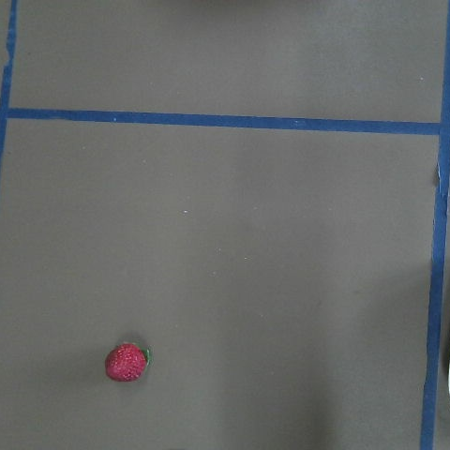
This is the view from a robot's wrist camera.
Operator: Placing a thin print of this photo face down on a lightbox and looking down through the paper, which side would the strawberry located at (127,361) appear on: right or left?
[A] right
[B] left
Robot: [A]
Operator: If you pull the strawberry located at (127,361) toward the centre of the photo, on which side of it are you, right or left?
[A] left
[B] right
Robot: [B]
